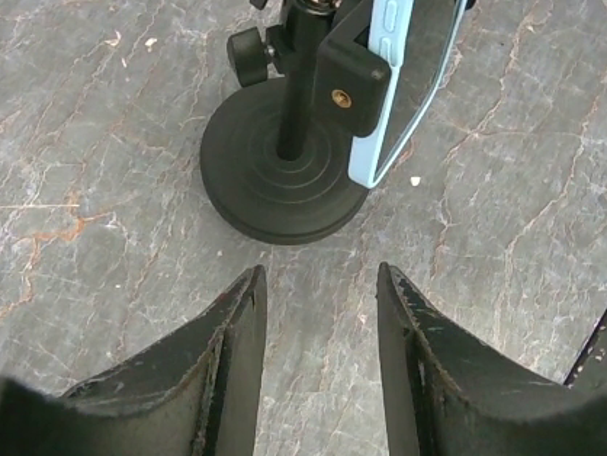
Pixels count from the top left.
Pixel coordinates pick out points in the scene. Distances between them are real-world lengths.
The direct distance between point (567, 337) and point (22, 44) works out to 0.40 m.
The range from the camera to the black phone stand at (285, 166) is 0.35 m.
Measured from the camera, point (9, 334) is 0.33 m away.
The depth of point (135, 166) is 0.37 m.
Along the camera's viewing axis, point (567, 337) is 0.36 m out.
